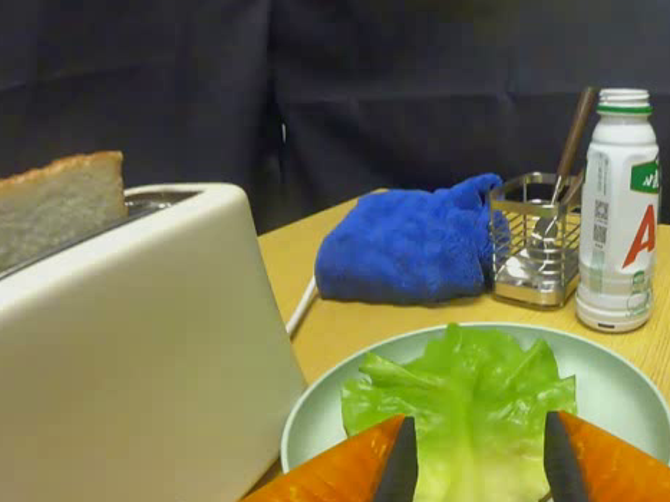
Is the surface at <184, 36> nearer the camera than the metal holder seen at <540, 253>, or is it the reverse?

the metal holder seen at <540, 253>

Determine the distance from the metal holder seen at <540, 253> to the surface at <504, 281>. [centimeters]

about 4.4 cm

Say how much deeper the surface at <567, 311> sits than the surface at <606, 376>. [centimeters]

about 12.9 cm

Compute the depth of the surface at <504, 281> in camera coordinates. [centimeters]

about 39.4 cm

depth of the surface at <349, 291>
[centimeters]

about 43.0 cm

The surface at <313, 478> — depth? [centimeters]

about 10.8 cm

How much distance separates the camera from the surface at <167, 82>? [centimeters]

about 87.2 cm

